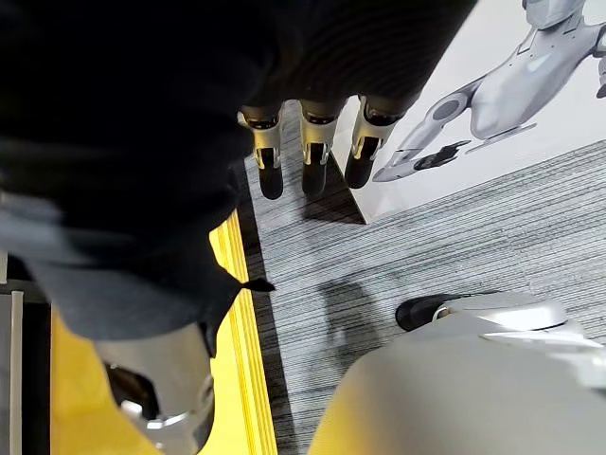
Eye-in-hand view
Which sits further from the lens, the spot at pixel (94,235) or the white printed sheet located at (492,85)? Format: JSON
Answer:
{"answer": "white printed sheet located at (492,85)"}
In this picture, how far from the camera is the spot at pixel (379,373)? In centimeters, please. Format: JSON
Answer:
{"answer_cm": 14.8}
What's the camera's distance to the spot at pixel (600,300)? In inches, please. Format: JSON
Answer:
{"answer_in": 17.0}
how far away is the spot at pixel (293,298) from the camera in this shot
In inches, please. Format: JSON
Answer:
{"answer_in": 24.4}
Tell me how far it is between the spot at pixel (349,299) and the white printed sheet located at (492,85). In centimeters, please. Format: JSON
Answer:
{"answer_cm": 40.6}
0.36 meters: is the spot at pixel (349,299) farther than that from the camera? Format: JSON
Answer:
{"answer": true}
